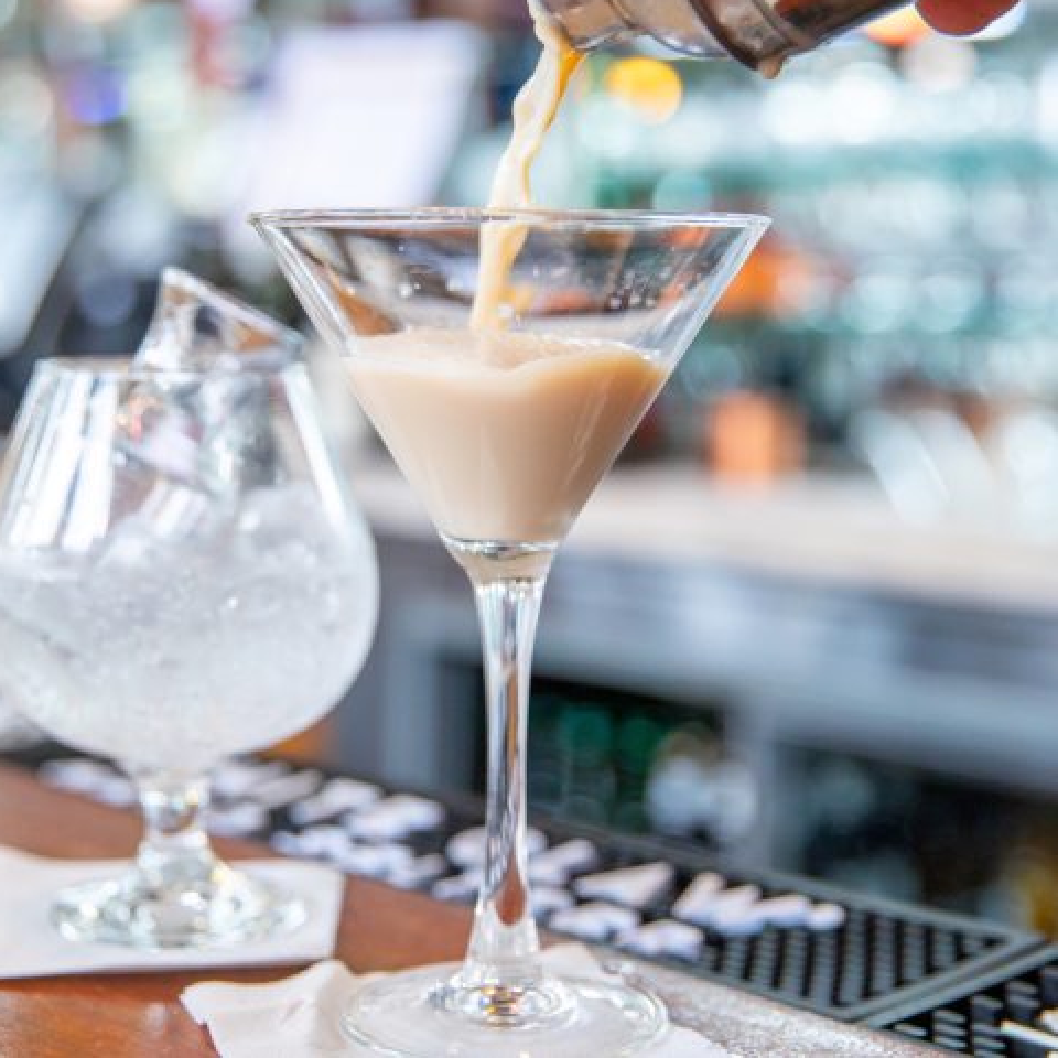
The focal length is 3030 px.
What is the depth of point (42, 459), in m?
0.732
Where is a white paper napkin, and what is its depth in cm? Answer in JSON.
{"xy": [34, 946], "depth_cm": 70.3}
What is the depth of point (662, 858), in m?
0.783
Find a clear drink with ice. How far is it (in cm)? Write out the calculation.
Position in the image: (173, 589)
Edge pixels: (166, 946), (179, 278)
Apparent size = sqrt((179 - 166)^2 + (946 - 278)^2) = 668 px
Actual size ≈ 15.9 cm
Distance = focal length * actual size / apparent size = 3030 * 15.9 / 668 = 72.1 cm
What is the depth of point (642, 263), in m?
0.644
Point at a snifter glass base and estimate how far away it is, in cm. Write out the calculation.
Position in the image: (175, 911)
Edge pixels: (51, 913), (303, 909)
Apparent size = sqrt((303 - 51)^2 + (913 - 909)^2) = 252 px
Actual size ≈ 6.0 cm
Distance = focal length * actual size / apparent size = 3030 * 6.0 / 252 = 72.1 cm
